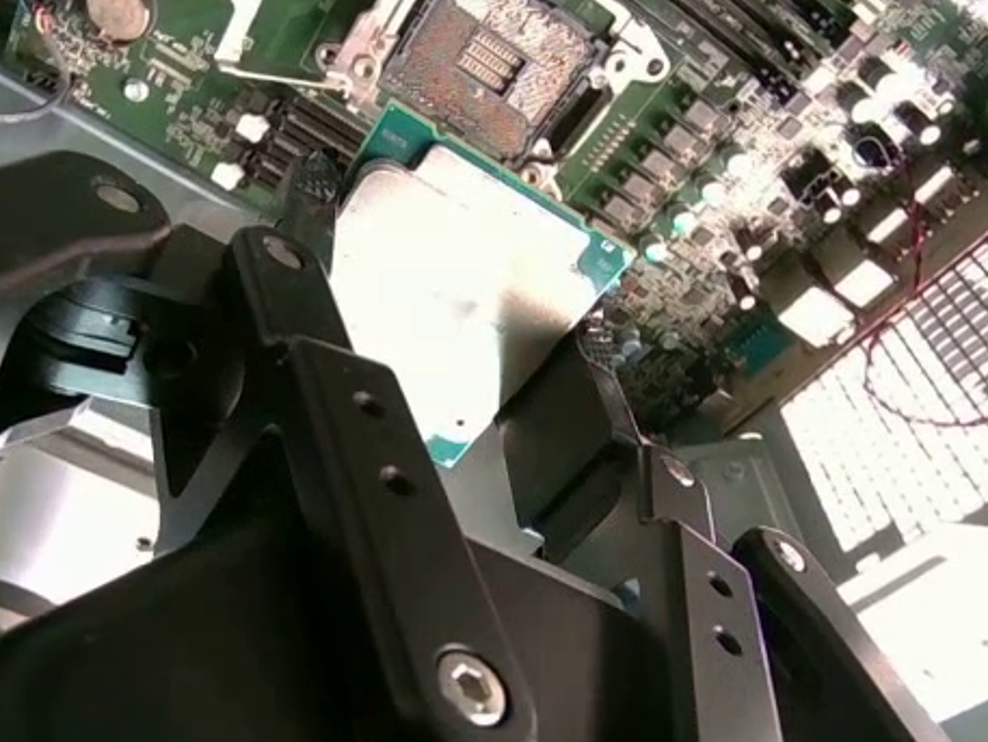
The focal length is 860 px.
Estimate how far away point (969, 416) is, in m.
0.26
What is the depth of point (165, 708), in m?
0.07
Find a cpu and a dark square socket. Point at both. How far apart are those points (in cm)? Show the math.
Cpu: at (442, 282), depth: about 15.4 cm
Dark square socket: at (498, 35), depth: about 27.7 cm
Difference in the image plane: about 11.2 cm
Depth difference = 27.7 - 15.4 = 12.3 cm
Distance = sqrt(difference in the image plane^2 + depth difference^2) = sqrt(11.2^2 + 12.3^2) = 16.6 cm
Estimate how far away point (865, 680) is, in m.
0.11
